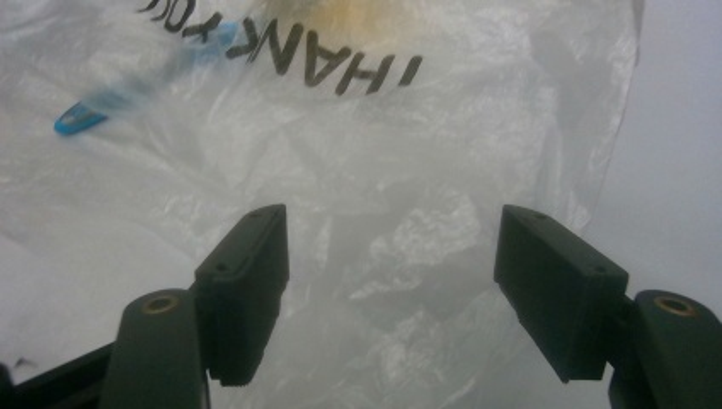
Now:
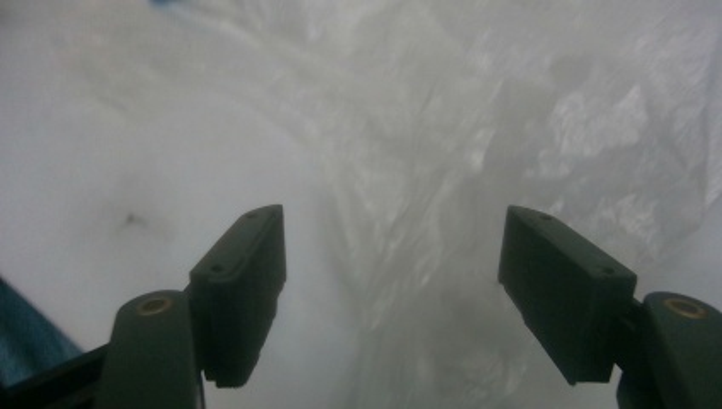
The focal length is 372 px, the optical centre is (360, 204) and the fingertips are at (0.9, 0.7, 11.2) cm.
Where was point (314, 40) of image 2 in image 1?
[212, 162]
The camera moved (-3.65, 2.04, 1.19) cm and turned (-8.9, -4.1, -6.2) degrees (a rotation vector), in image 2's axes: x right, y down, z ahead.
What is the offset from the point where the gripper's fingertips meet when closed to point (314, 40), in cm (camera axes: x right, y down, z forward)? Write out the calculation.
In image 1: (212, 162)
Lens distortion: small
Without the rotation = (212, 162) rotated by (8.9, 4.1, 6.2) degrees = (246, 89)
Shift in x = 246 - 314 = -68 px
Pixels from centre = 246 - 360 = -114 px
Depth = (focal length · move right - pixels from centre · move ahead) / shift = (372 · (-3.65) - (-114) · 1.19) / (-68) = (-1357.8 - (-135.66)) / (-68) = -1222.14 / (-68) = 18.0 cm
Right of the camera = (x - centre x) · depth / focal length = (314 - 360) · 18.0 / 372 = -2.2 cm
Down from the camera = (y - centre y) · depth / focal length = (40 - 204) · 18.0 / 372 = -7.9 cm
Offset = (right, down, depth) - fingertips = (-2.2, -7.9, 18.0) - (0.9, 0.7, 11.2) = (-3.1, -8.6, 6.8) cm
Between the fingers? no
